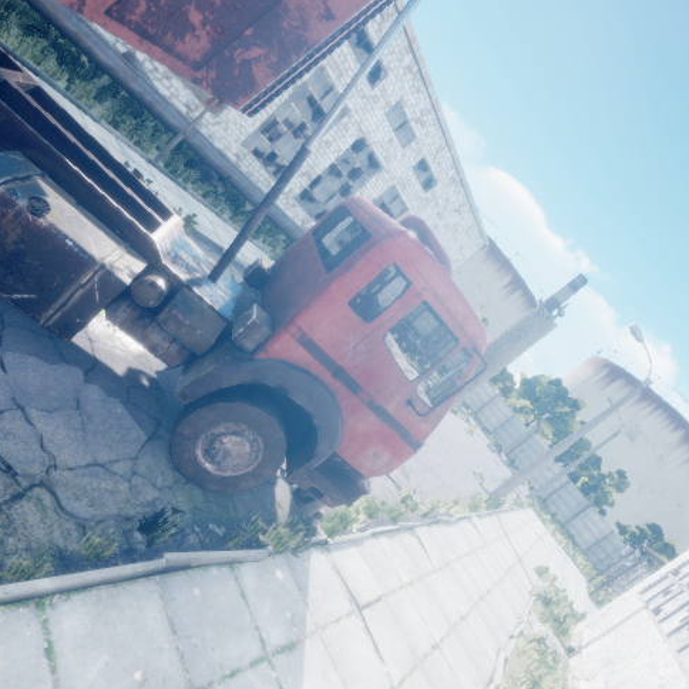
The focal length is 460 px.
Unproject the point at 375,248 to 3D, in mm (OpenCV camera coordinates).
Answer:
(311, -932, 4443)

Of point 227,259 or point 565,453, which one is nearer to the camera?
point 227,259

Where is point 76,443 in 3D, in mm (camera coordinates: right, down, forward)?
(-2541, 948, 4504)

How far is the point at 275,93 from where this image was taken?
17.9ft

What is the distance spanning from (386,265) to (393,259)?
0.09 metres

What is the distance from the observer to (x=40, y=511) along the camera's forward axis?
3.78 metres

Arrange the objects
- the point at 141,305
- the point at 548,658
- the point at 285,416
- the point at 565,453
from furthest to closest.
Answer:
the point at 565,453
the point at 548,658
the point at 285,416
the point at 141,305

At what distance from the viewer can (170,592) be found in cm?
416

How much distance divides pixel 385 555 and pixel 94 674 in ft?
18.6

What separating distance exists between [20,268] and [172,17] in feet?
7.54

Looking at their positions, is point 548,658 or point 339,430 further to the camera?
point 548,658

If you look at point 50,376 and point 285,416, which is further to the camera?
point 285,416

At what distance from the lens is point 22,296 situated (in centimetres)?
402

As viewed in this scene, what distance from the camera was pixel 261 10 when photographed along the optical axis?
3473mm

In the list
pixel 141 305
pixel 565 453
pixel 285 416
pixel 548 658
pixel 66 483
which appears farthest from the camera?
pixel 565 453

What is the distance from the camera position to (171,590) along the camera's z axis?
4195 mm

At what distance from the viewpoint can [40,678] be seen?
2996 millimetres

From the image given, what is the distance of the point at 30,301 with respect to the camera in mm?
4045

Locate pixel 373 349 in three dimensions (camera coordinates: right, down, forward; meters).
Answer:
(0.32, 0.06, 4.84)

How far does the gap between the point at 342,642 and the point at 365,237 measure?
18.4 feet

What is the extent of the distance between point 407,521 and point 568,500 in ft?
140

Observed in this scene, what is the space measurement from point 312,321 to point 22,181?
2.65m

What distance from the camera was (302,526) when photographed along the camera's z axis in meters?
5.45
